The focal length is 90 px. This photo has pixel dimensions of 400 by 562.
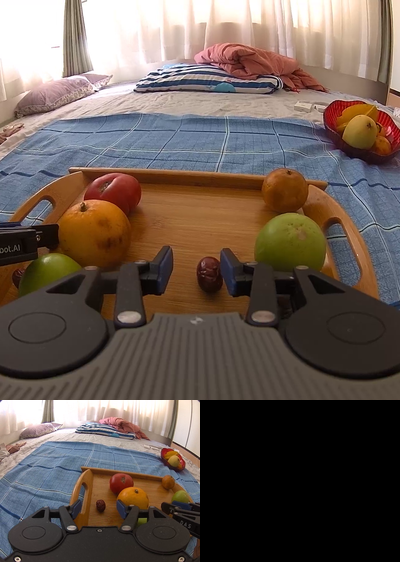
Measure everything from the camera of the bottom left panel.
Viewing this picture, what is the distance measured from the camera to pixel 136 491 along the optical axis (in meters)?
0.16

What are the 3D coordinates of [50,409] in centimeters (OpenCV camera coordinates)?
(-78.2, -110.9, 102.7)

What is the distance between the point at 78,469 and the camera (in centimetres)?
30.6

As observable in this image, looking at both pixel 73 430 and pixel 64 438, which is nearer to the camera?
pixel 64 438

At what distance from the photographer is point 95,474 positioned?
11.37 inches

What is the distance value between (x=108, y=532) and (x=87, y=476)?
202mm

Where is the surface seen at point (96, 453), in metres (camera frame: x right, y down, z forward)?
(-0.015, -0.123, 0.443)

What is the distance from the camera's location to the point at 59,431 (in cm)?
104.4

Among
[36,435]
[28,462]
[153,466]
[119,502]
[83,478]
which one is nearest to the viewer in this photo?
[119,502]

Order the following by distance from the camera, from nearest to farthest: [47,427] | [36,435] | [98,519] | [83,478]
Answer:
[98,519]
[83,478]
[36,435]
[47,427]

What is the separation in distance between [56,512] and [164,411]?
2.03 meters

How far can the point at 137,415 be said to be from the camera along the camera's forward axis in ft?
3.91

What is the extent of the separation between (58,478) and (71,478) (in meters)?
0.04

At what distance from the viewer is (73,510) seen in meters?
0.10

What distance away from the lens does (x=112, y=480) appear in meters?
0.22

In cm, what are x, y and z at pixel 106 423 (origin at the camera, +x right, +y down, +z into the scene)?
(8.2, -71.0, 104.1)

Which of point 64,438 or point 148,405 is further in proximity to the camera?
point 148,405

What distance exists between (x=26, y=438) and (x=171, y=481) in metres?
1.40

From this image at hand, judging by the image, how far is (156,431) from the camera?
131.7cm

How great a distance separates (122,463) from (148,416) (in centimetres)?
149.9

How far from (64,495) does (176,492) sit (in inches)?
11.90

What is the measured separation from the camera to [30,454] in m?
0.36

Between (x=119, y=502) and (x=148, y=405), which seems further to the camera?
(x=148, y=405)
